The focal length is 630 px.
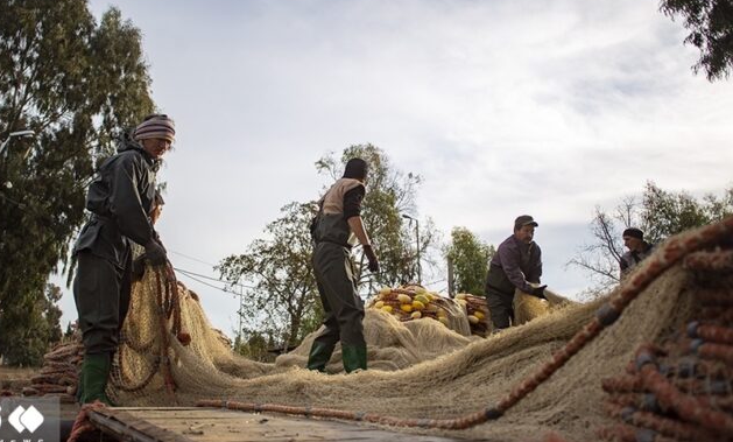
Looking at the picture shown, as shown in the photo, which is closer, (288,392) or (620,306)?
(620,306)

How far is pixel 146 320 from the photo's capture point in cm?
488

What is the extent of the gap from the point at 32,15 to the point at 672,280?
30105mm

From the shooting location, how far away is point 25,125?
26026mm

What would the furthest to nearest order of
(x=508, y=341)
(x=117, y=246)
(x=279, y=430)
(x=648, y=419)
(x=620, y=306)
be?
(x=117, y=246) → (x=508, y=341) → (x=279, y=430) → (x=620, y=306) → (x=648, y=419)

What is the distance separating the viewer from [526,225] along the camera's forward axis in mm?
7651

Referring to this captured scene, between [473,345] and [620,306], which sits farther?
[473,345]

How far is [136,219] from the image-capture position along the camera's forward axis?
450cm

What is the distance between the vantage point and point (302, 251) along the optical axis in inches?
795

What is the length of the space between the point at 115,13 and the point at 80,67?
344cm

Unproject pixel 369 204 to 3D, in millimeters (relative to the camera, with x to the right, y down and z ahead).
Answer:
(126, -645, 25155)

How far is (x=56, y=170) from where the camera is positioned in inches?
1014

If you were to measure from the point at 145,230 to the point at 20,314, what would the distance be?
23.9 metres

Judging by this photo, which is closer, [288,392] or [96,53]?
[288,392]

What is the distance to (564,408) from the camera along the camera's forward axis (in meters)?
2.08

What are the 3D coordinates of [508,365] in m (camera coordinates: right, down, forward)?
(0.68, 0.70, 3.10)

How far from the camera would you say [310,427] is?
8.32 ft

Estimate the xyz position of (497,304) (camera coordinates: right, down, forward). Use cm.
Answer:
(161, 104, 794)

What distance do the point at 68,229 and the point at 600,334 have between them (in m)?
26.6

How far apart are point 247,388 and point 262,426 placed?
1.64 meters

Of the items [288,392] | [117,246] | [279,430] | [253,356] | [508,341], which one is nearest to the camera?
[279,430]

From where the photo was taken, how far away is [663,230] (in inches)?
1004

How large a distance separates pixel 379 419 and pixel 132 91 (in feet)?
93.6
